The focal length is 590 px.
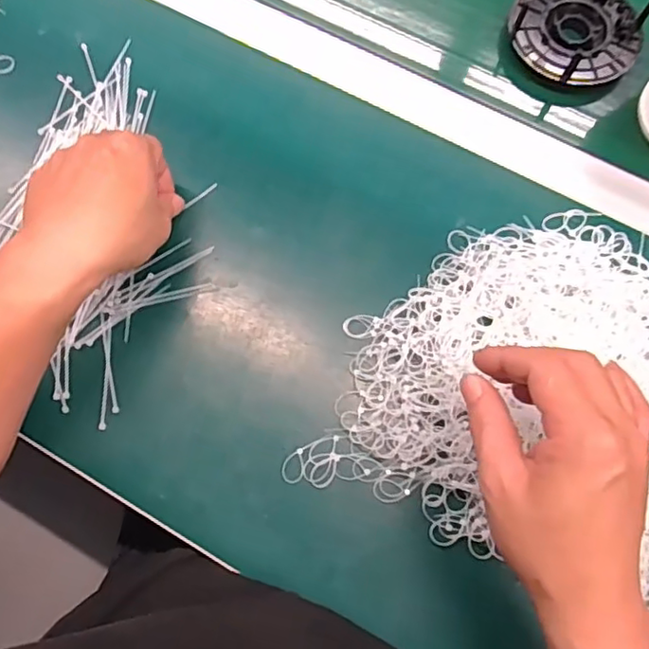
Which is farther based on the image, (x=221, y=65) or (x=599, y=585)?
(x=221, y=65)

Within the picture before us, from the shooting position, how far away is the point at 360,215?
1.452ft

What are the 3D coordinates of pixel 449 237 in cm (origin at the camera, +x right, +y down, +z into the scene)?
(9.0, -6.3, 43.4)

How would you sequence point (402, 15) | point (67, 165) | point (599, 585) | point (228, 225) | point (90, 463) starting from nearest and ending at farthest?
point (599, 585)
point (67, 165)
point (90, 463)
point (228, 225)
point (402, 15)

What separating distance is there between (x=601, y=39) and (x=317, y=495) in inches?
16.12

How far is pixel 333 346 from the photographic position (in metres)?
0.414

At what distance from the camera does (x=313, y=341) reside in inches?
16.39

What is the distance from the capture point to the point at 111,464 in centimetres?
39.2

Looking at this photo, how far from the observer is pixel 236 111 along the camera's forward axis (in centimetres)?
46.5

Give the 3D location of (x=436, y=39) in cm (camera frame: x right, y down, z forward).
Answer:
(9.1, -23.4, 49.0)

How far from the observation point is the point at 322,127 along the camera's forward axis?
1.508 ft

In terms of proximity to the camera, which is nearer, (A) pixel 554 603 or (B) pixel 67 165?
(A) pixel 554 603

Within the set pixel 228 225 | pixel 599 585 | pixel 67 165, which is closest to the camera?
pixel 599 585

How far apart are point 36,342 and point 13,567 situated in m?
0.767

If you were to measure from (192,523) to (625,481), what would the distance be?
255 mm

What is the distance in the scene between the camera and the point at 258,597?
1.143ft

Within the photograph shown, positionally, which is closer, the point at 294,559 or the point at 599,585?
the point at 599,585

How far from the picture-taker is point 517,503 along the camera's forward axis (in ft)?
0.935

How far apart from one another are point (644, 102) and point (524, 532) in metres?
0.362

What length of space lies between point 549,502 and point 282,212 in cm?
27.0

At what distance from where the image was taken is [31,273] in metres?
0.318

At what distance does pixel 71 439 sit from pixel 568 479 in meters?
0.304

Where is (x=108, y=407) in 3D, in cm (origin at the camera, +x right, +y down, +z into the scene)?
(-14.8, 5.7, 40.1)
